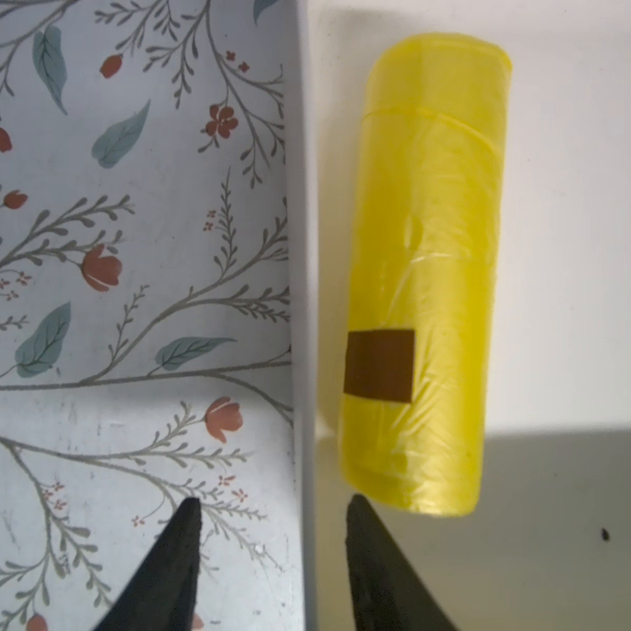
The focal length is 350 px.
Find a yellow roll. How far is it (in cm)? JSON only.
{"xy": [436, 93], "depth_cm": 10.5}
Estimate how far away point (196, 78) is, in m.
0.147
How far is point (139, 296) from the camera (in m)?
0.143
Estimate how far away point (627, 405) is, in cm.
13.3
